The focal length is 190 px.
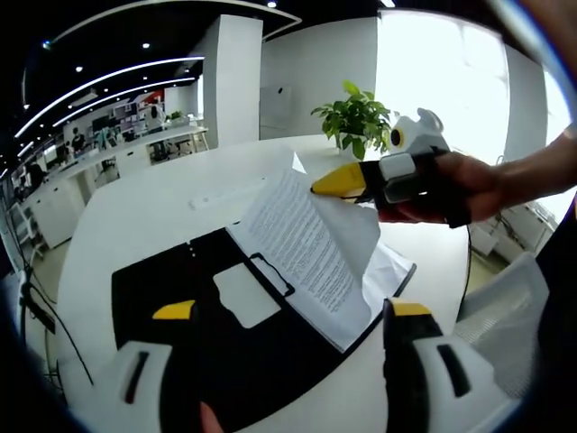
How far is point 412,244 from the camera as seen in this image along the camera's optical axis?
0.350 meters

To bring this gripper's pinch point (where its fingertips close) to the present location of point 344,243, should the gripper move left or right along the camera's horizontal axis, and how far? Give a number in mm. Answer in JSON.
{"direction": "right", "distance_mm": 45}

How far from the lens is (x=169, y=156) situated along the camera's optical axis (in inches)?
134.62

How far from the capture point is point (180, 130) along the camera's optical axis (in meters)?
2.177

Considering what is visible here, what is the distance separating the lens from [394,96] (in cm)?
179.2

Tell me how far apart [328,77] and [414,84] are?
127.0 centimetres

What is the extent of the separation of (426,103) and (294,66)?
2.193 m

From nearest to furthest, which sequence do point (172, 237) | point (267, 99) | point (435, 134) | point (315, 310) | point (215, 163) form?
point (435, 134) → point (315, 310) → point (172, 237) → point (215, 163) → point (267, 99)

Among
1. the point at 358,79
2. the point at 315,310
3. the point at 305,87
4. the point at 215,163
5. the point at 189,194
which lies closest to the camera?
the point at 315,310

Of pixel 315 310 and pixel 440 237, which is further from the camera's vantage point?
pixel 440 237

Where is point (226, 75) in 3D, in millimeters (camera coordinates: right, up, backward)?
(-907, 1990, -2024)

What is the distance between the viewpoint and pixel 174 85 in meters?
4.494

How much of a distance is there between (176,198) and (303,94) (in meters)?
2.955

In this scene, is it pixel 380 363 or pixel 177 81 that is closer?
pixel 380 363

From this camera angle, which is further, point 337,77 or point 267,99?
point 267,99

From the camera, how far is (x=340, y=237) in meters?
0.167

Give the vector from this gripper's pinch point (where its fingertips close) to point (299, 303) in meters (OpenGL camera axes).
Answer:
(0.008, -0.056, -0.117)

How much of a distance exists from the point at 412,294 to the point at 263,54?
4.296 meters

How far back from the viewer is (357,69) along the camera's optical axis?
192.1cm

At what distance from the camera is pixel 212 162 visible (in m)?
0.743

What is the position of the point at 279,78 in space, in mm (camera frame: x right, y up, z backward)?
(-220, 2509, -2780)

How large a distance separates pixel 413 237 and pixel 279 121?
3391 millimetres

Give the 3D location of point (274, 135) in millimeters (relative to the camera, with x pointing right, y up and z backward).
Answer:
(-320, 1554, -3423)

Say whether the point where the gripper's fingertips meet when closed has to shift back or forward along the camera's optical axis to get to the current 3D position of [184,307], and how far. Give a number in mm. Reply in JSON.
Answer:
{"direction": "back", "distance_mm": 30}

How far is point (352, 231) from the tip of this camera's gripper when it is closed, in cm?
8.4

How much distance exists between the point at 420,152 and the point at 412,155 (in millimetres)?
16

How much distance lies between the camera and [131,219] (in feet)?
1.240
